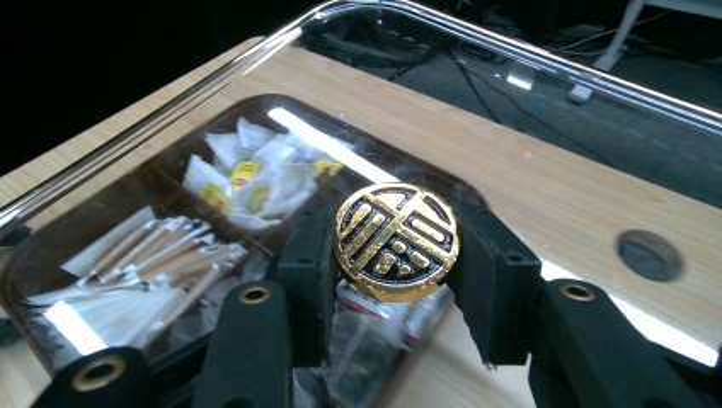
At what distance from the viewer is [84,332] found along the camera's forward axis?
219 millimetres

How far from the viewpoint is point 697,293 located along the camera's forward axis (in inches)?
10.93

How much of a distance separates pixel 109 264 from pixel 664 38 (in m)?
2.161

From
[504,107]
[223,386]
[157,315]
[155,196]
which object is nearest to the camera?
[223,386]

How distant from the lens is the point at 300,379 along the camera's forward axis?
7.88 inches

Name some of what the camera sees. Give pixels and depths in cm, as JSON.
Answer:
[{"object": "round knob", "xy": [395, 240], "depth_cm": 9.1}]

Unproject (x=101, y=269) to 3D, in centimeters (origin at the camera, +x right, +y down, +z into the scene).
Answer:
(-18.8, 4.8, 26.6)

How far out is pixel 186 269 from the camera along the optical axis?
0.798 feet

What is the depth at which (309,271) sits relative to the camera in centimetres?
7.1

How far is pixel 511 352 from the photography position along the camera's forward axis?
0.076 m

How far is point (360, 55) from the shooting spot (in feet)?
5.462

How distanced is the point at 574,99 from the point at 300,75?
4.510ft

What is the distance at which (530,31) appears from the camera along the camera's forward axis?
1509mm

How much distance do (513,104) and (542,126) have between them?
0.155m

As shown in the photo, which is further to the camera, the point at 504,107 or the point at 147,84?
the point at 504,107

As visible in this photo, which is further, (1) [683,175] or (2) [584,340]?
(1) [683,175]

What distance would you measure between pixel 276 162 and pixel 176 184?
8.3 centimetres

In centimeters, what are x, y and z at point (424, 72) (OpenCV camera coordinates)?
(28.1, -57.5, 161.4)
